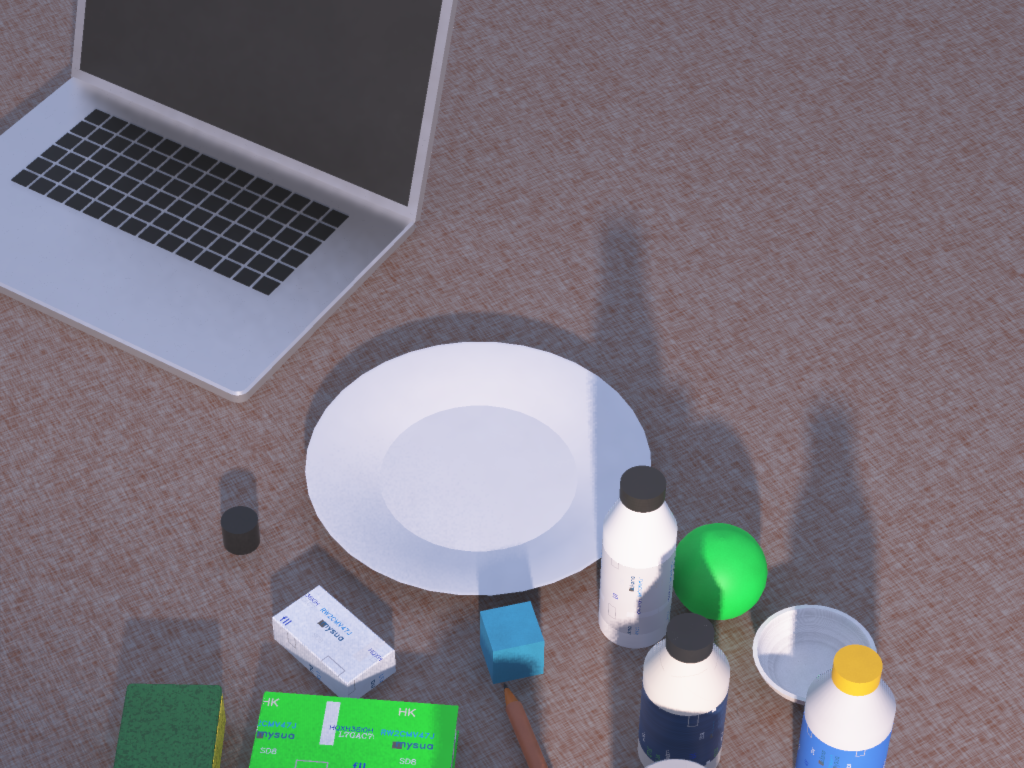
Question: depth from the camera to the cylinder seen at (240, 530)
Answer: approx. 1.63 m

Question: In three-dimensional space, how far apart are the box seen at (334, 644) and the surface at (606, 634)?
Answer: approx. 0.19 m

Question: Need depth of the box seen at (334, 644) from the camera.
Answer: approx. 1.56 m

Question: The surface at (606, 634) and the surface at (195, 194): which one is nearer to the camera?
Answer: the surface at (606, 634)

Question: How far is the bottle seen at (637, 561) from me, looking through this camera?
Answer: approx. 1.52 m

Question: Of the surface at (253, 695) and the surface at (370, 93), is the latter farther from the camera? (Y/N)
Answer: Y

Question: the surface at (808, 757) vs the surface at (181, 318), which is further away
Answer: the surface at (181, 318)

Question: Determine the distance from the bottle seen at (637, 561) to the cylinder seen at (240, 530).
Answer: approx. 0.30 m

